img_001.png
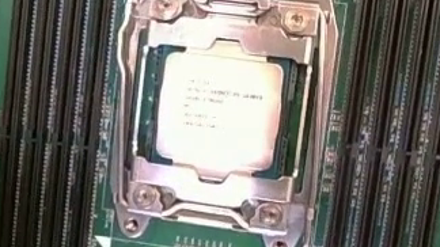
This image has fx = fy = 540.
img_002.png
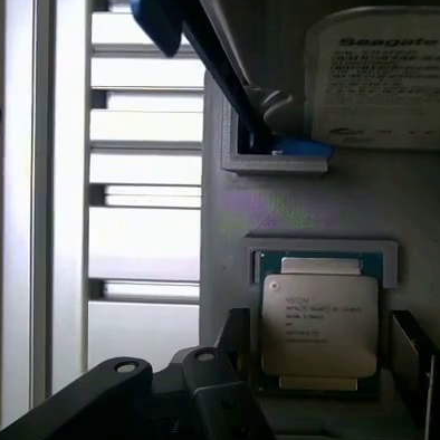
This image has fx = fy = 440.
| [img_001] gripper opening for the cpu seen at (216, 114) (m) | 0.044 |
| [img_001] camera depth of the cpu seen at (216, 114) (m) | 0.191 |
